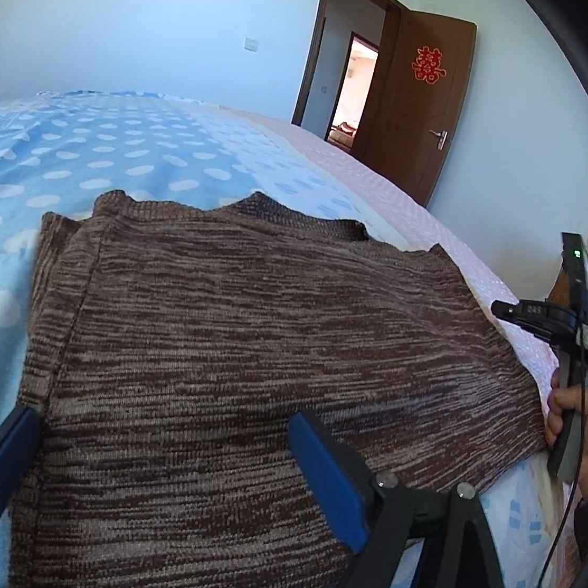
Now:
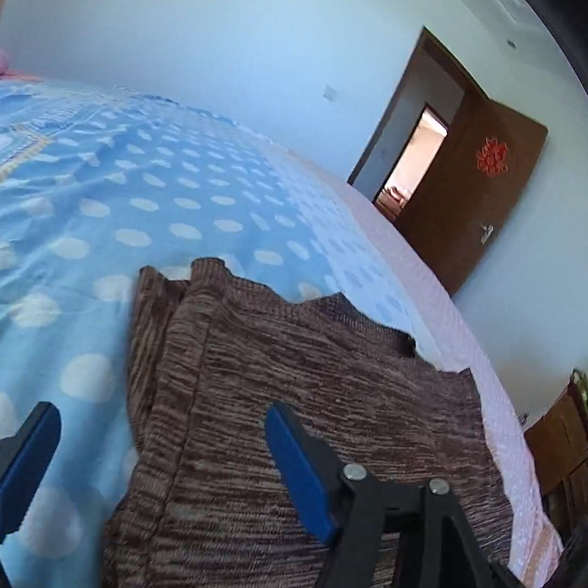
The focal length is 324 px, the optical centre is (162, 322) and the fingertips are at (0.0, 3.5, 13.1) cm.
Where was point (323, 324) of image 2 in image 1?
[239, 218]
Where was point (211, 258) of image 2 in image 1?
[110, 191]
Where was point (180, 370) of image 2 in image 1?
[69, 279]
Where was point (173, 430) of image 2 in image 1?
[57, 328]
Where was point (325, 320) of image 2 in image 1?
[245, 217]
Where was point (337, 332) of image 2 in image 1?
[256, 223]
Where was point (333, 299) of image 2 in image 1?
[252, 199]
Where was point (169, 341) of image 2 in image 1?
[61, 259]
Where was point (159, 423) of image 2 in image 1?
[42, 325]
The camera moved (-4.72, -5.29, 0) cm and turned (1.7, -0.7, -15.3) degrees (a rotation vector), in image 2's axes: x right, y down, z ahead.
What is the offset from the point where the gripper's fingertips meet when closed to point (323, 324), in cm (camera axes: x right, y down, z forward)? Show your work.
In image 1: (239, 218)
Lens distortion: large, but it mostly cancels out here
Without the rotation = (239, 218) rotated by (-1.7, 0.7, 15.3) degrees = (266, 252)
Parallax in y = 252 - 324 = -72 px
Pixels from centre = 252 - 322 = -70 px
Depth = (focal length × move down - pixels from centre × move ahead) / parallax = (324 × (-5.29) - (-70) × 0) / (-72) = (-1713.96 - 0) / (-72) = -1713.96 / (-72) = 23.8 cm
Right of the camera ≈ 13.1 cm
Down from the camera ≈ 0.2 cm
Offset = (right, down, depth) - fingertips = (13.1, 0.2, 23.8) - (0.0, 3.5, 13.1) = (13.1, -3.3, 10.7) cm
Between the fingers? no
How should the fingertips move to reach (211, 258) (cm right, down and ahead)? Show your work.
In image 1: (110, 191)
Lens distortion: too large to triangulate
Depth by eye ≈ 23.5 cm
Right of the camera ≈ 3.7 cm
Down from the camera ≈ -4.7 cm
Offset = (right, down, depth) - fingertips = (3.7, -4.7, 23.5) - (0.0, 3.5, 13.1) = (3.7, -8.2, 10.4) cm
Between the fingers? no
